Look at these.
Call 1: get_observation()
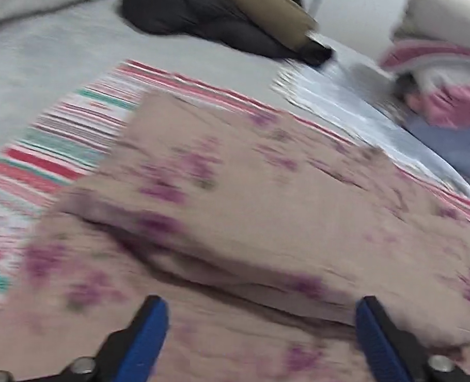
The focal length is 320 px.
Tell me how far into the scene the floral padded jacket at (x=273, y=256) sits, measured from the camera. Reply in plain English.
Seen from the camera, the floral padded jacket at (x=273, y=256) lies at a depth of 23.6 centimeters.

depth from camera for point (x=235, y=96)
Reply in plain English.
Along the camera's viewing axis, point (x=235, y=96) is 57.1 centimeters out.

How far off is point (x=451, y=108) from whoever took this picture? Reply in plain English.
From the viewpoint of this photo, point (x=451, y=108) is 57.1 centimeters away.

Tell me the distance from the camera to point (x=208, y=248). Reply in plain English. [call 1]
Point (x=208, y=248) sits 23.4 centimeters from the camera.

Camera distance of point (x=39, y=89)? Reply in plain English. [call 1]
From the lens, point (x=39, y=89) is about 42.8 centimeters away.

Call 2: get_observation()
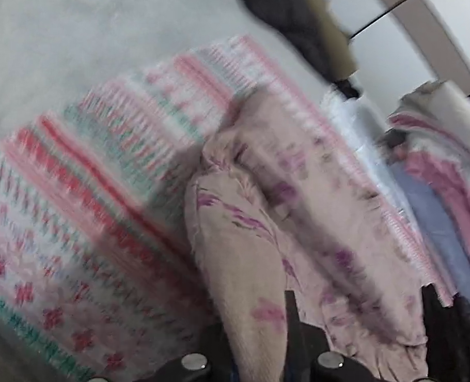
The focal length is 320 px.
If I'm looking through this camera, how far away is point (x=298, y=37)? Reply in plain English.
The estimated depth of point (x=298, y=37) from the camera is 92.6 centimeters.

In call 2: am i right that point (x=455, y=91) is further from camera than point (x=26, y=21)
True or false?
True

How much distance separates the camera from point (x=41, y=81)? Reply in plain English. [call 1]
The camera depth at point (x=41, y=81) is 44.5 centimeters.

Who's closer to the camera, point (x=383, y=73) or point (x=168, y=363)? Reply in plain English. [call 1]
Between point (x=383, y=73) and point (x=168, y=363), the one that comes first in depth is point (x=168, y=363).

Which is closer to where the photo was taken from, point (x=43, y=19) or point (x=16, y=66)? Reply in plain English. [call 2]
Between point (x=43, y=19) and point (x=16, y=66), the lens is nearest to point (x=16, y=66).

